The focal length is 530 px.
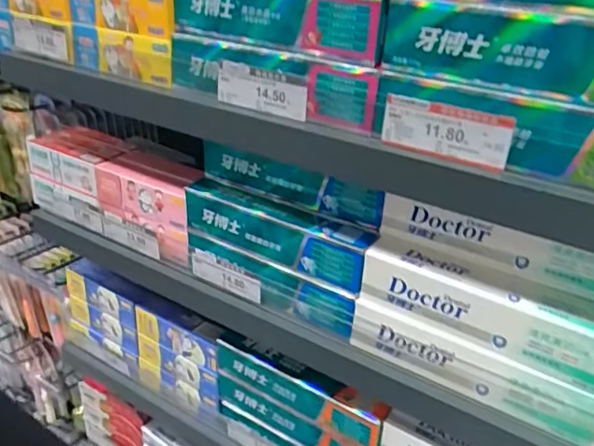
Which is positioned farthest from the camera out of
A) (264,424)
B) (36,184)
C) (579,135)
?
(36,184)

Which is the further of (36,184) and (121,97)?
(36,184)

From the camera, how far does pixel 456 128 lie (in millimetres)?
415

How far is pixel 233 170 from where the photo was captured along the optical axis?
61.7 cm

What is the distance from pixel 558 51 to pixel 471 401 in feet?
1.04

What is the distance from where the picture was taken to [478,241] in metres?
0.49

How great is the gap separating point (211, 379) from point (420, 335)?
33.4cm

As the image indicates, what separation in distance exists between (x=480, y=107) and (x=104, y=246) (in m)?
0.51

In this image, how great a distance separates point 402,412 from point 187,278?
0.29 m

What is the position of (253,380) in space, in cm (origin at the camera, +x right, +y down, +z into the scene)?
(-5.5, 19.7, 66.3)

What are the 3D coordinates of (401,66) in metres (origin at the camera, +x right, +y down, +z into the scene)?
(0.087, -0.129, 0.438)

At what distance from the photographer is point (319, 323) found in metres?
0.57

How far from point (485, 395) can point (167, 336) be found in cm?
42.9

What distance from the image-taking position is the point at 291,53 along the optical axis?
492mm

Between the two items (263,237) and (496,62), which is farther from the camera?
(263,237)

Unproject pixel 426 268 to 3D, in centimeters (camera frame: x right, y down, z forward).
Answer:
(11.8, 4.2, 48.6)

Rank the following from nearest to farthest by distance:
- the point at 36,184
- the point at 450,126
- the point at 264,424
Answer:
the point at 450,126 → the point at 264,424 → the point at 36,184

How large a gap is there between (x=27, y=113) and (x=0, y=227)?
11.76 inches

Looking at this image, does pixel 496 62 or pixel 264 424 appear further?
pixel 264 424

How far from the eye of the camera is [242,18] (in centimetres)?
51.9

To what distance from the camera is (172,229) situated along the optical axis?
647 mm

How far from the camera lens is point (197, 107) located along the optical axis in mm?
526

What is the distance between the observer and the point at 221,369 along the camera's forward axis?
0.70 meters
